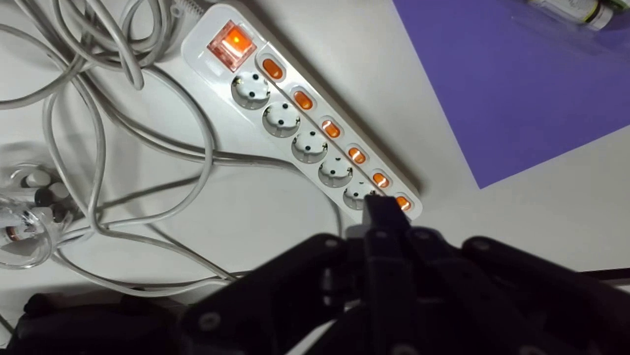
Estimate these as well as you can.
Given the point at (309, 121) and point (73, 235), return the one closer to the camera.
point at (309, 121)
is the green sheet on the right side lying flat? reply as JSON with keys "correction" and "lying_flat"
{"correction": "the sheet on the right is purple, not green", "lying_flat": true}
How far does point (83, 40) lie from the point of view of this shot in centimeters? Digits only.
36.7
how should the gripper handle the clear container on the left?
Grip it gently and keep it level so the small items inside don't spill.
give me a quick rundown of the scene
A white multi-socket power strip with orange switches lies diagonally on a light surface, with a tangle of grey cables to its left. A purple sheet is on the right with part of a bottle-like item at the top corner, and a clear container with small items sits at the left edge. The dark gripper reaches in from the bottom, partly covering the end of the strip.
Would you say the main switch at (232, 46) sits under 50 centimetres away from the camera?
yep
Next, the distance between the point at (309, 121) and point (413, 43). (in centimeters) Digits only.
13.0
